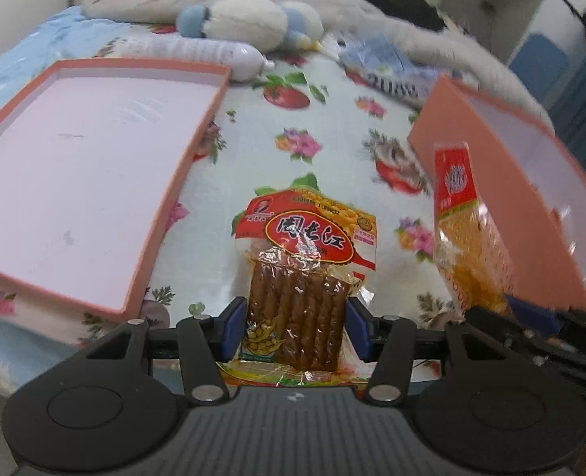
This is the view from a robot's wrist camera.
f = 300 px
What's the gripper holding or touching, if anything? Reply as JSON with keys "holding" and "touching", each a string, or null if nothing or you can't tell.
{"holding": null, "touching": null}
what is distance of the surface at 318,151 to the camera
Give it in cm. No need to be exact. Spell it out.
Thirty-four centimetres.
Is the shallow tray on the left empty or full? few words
looks empty
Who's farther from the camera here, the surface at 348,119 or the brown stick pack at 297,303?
The surface at 348,119.
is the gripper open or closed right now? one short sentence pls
The gripper is open, with its fingers apart on either side of the snack packet.
